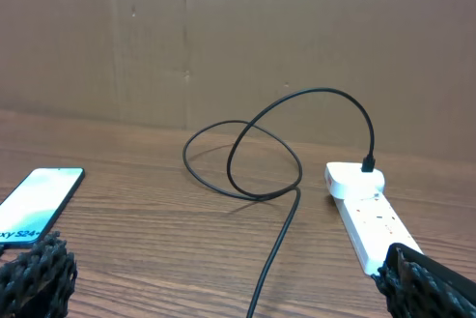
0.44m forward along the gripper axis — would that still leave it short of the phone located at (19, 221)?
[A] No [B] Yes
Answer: [A] No
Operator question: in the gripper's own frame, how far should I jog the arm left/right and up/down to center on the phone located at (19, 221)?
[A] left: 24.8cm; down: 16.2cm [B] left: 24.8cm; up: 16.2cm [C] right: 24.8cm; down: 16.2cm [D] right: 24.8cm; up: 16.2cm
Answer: [A] left: 24.8cm; down: 16.2cm
